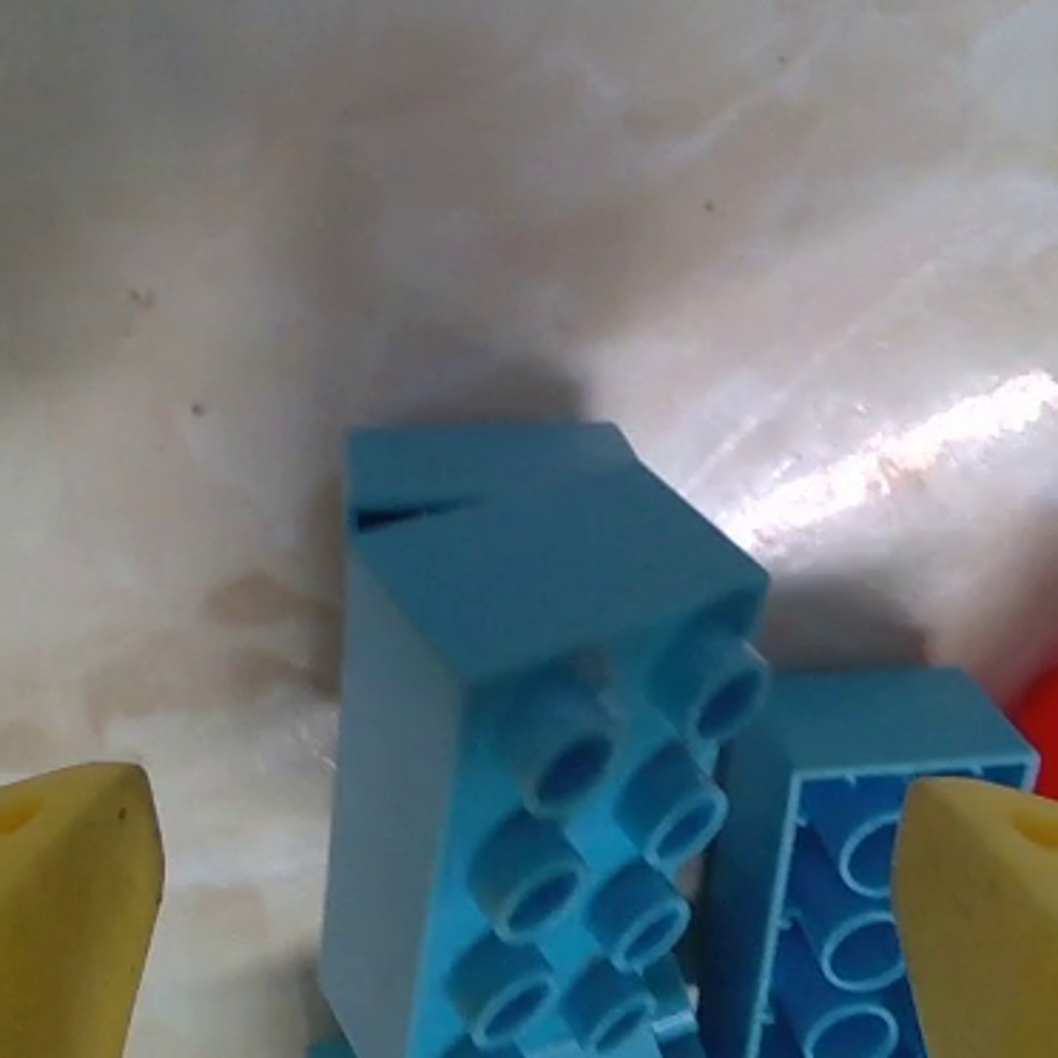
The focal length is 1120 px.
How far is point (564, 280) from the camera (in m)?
0.128
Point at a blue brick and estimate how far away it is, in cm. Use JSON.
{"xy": [430, 467], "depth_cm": 11.7}
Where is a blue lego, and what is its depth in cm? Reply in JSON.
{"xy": [556, 666], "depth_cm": 8.6}
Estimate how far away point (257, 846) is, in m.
0.151
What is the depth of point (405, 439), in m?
0.125
